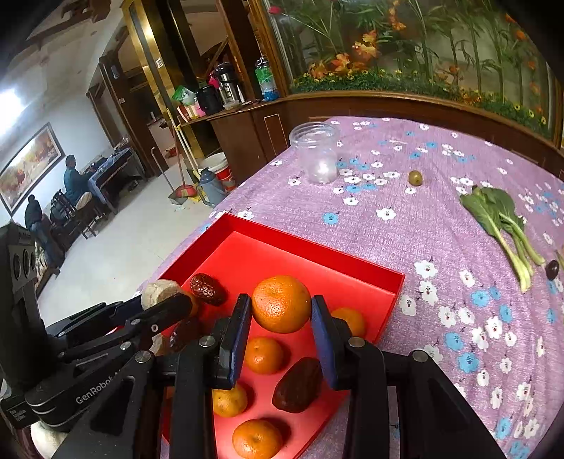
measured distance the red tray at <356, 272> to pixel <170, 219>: 210.5 cm
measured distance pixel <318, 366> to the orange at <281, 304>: 7.9 cm
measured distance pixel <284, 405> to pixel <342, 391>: 5.0 cm
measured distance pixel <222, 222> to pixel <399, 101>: 111.8 cm
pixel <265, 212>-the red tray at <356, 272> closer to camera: The red tray at <356, 272>
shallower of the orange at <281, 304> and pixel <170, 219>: The orange at <281, 304>
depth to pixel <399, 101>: 80.7 cm
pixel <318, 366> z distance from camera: 14.4 cm
